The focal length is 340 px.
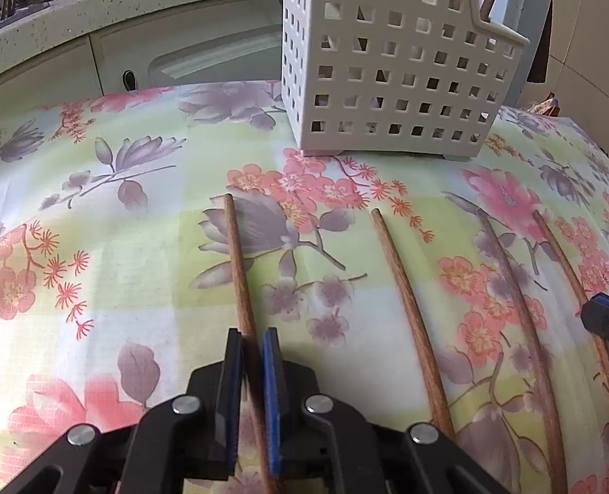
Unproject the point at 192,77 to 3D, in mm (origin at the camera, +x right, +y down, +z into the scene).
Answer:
(-151, -244, 419)

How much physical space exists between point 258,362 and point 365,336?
1.83 inches

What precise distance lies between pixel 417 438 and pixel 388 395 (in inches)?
2.47

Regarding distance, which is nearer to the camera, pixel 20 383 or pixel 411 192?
pixel 20 383

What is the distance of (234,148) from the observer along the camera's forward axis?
0.685 feet

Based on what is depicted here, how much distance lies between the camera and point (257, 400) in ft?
0.382

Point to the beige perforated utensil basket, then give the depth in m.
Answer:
[386,55], 0.161 m

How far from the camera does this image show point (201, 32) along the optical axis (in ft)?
1.252

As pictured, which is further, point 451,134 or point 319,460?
point 451,134

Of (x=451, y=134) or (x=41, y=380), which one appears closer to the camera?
(x=41, y=380)

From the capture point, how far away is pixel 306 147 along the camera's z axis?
8.07 inches

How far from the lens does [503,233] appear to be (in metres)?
0.193

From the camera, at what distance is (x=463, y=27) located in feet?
0.482

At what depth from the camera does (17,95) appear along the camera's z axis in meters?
0.230

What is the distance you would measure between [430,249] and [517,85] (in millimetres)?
671

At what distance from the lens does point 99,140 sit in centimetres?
20.6

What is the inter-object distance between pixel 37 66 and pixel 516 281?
1.465 ft

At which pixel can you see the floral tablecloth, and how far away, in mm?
(88, 279), 137 mm

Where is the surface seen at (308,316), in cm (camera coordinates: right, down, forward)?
(0.2, 3.0, 14.2)
